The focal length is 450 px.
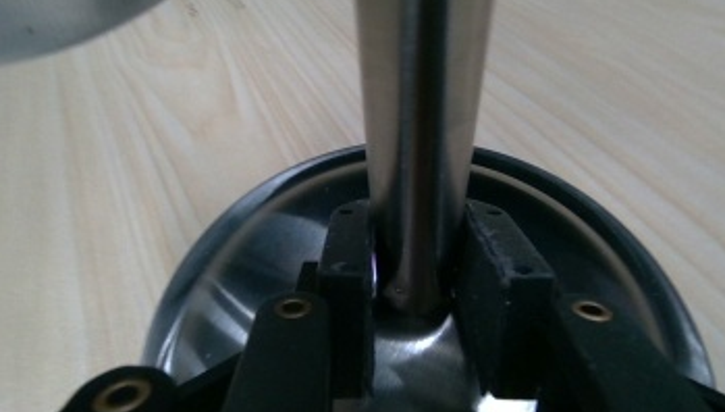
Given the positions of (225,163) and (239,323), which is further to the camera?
(225,163)

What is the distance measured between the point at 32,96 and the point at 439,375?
229 mm

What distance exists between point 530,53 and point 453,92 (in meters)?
0.185

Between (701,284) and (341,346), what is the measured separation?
11.7cm

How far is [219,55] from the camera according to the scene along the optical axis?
9.00 inches

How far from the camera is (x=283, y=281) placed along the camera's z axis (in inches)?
4.42

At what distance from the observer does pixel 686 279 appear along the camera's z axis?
131 mm

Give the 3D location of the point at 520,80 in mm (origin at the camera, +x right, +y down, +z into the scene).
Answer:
(71, -57, 202)

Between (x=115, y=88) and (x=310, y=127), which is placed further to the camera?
(x=115, y=88)

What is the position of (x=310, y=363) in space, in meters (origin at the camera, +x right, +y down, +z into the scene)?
(-0.007, 0.020, 0.058)

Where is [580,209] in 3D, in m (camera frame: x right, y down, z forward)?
(0.069, 0.001, 0.140)

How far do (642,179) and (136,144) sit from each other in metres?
0.195

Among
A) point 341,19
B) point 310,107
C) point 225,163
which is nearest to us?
point 225,163

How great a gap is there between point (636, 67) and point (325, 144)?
0.148m

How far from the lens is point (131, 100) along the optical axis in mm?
206

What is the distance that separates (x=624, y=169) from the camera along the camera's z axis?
162 mm

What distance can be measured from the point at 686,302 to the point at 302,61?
182 millimetres

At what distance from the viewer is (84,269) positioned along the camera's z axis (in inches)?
5.74

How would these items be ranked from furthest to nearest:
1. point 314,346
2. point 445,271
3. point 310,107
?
1. point 310,107
2. point 445,271
3. point 314,346

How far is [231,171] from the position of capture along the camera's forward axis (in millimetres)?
172

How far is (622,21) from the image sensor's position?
0.231m

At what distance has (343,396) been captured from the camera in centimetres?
7.6

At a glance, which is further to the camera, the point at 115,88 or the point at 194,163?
the point at 115,88
